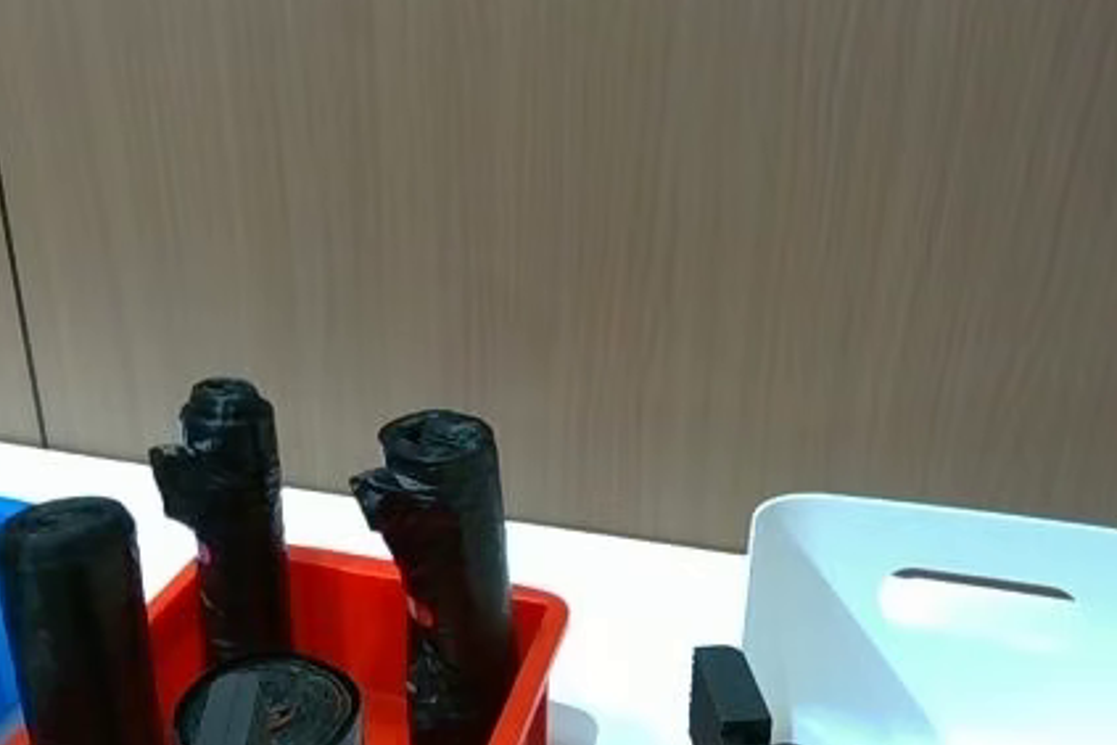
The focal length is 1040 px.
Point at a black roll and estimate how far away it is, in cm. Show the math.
Pixel: (69, 574)
Endpoints: (25, 722), (156, 703)
Size in pixels = √((156 - 25)² + (722 - 703)²) = 132 px
Actual size ≈ 4.2 cm
Distance from the camera = focal length · actual size / size in pixels = 1040 · 4.2 / 132 = 33.1 cm
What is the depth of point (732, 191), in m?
0.542
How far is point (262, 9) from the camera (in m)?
0.589
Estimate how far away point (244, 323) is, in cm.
66.6
